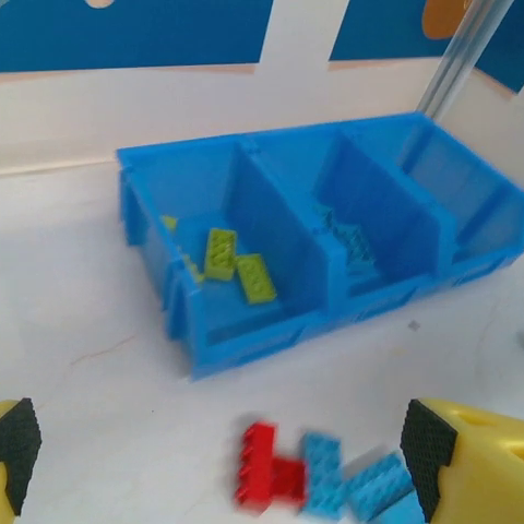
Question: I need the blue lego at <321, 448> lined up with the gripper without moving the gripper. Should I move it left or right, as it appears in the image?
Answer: left

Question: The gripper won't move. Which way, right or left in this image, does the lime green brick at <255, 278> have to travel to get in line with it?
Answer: left

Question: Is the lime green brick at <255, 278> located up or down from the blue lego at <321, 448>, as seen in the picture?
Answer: up

